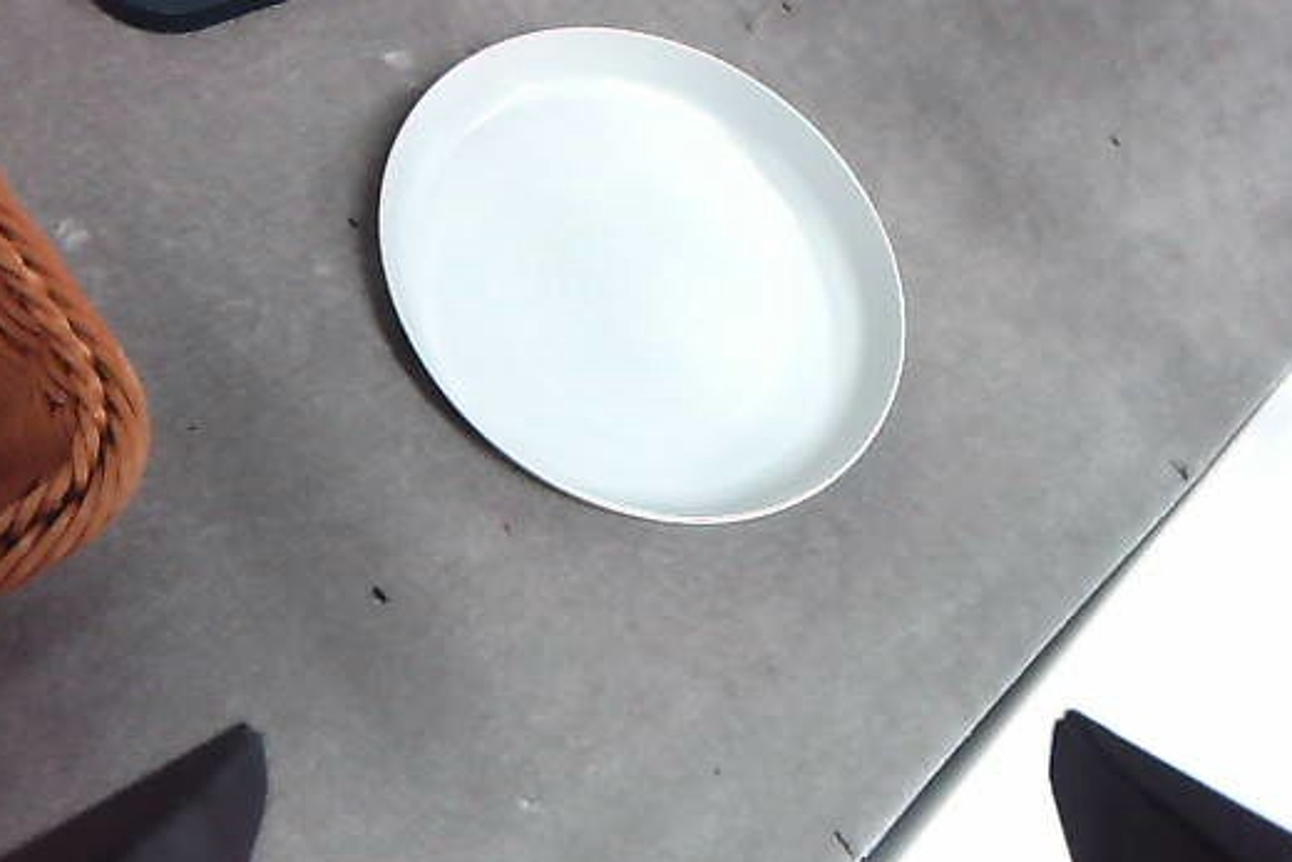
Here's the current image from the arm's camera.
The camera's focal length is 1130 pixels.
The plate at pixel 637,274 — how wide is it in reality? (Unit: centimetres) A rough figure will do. About 19 cm.
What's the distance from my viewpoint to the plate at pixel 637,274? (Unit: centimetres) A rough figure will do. About 39 cm.
